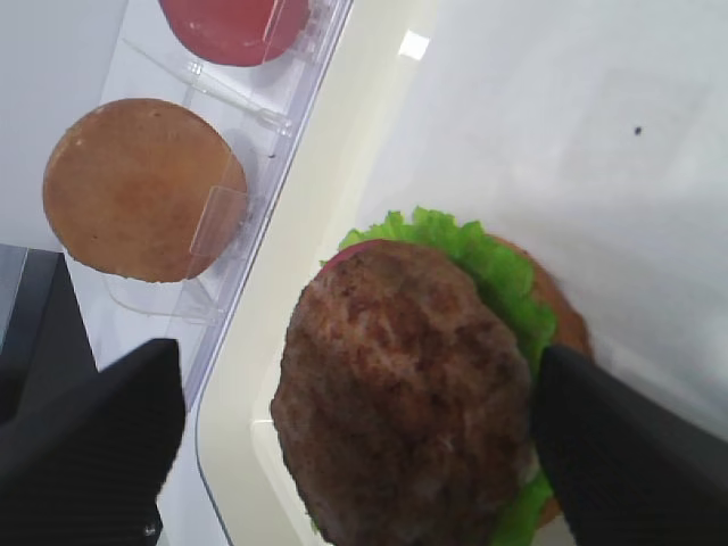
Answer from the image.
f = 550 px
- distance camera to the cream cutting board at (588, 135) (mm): 158
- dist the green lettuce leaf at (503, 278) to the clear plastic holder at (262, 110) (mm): 210
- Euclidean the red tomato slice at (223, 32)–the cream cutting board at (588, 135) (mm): 185
